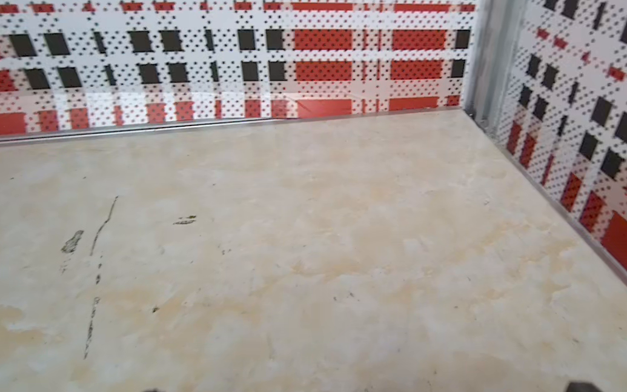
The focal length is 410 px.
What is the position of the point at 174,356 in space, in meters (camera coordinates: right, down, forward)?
(-0.076, 0.084, 0.241)

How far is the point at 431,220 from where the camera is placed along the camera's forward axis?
12.60 inches

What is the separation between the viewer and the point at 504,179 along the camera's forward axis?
1.175 ft

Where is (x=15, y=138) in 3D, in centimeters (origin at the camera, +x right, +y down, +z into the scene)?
(-29.4, -5.4, 44.9)

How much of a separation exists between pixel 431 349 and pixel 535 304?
0.08 metres

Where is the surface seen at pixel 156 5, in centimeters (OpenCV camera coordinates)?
(-15.7, -18.4, 44.0)

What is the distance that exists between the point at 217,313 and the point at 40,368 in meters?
0.09

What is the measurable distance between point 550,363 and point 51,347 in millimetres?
285

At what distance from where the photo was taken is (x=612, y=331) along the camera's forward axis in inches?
9.19

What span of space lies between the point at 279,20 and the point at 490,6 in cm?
23.8

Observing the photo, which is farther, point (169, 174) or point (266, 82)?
point (266, 82)

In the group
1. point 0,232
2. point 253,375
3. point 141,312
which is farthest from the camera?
point 0,232

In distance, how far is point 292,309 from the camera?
10.28 inches

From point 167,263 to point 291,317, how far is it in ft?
0.33

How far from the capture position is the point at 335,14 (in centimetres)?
45.5

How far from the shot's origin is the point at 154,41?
46.0 centimetres

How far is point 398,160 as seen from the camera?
1.272ft

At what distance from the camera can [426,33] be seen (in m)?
0.47

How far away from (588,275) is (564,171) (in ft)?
0.53

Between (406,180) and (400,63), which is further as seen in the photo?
(400,63)

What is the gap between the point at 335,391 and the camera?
21.8 cm

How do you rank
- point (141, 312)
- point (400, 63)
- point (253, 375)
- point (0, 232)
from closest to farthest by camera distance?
point (253, 375) < point (141, 312) < point (0, 232) < point (400, 63)

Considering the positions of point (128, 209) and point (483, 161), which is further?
point (483, 161)
